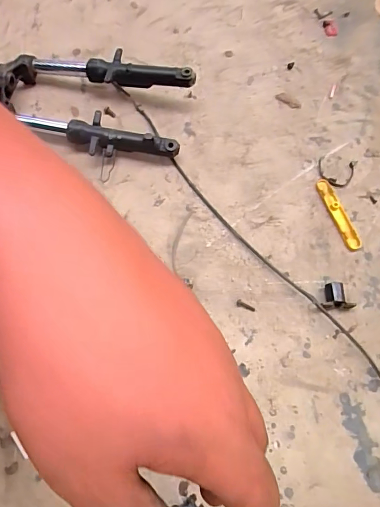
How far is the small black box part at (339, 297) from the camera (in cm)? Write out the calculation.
Endpoints: (323, 303), (356, 303)
Real size: about 5.7 cm
Apparent size = 356 - 323 = 33 px
Focal length: about 400 px
Depth = focal length * real size / apparent size = 400 * 5.7 / 33 = 69.1 cm
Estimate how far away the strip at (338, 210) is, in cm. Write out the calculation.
Endpoints: (319, 178), (357, 250)
Real size: about 15.5 cm
Apparent size = sqrt((357 - 319)^2 + (250 - 178)^2) = 81 px
Depth = focal length * real size / apparent size = 400 * 15.5 / 81 = 76.5 cm
